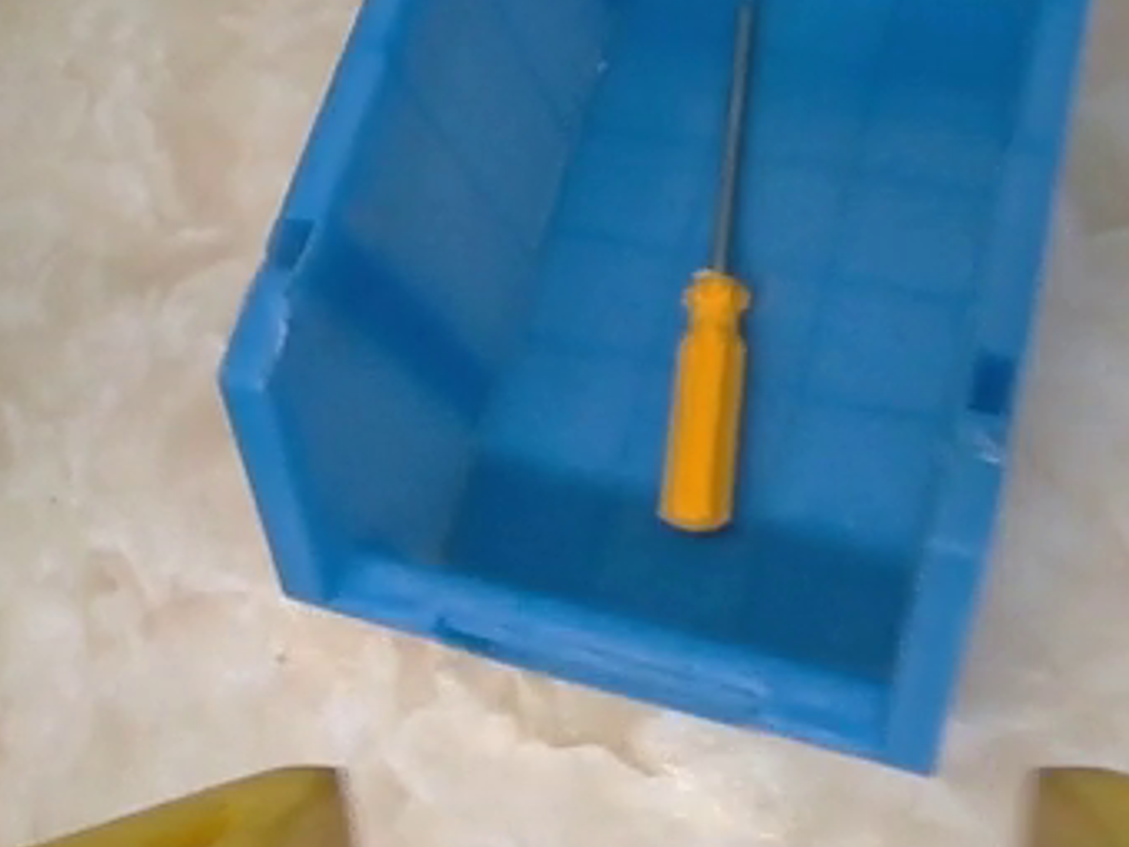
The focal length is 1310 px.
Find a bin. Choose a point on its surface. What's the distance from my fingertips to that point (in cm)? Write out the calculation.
Where the fingertips would meet: at (690, 833), depth ≈ 9.3 cm
Bin: at (400, 177), depth ≈ 29.7 cm
Ahead = object depth - fingertip depth = 29.7 - 9.3 = 20.4 cm
Right of the fingertips ≈ -6.4 cm
Down from the fingertips ≈ -7.2 cm
Straight-line distance = √(ahead² + right² + down²) = √(20.4² + (-6.4)² + (-7.2)²) = 22.6 cm
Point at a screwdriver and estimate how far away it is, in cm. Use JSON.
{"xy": [705, 376], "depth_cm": 34.0}
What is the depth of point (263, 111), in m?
0.420
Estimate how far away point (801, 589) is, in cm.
33.6
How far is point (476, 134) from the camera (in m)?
0.330
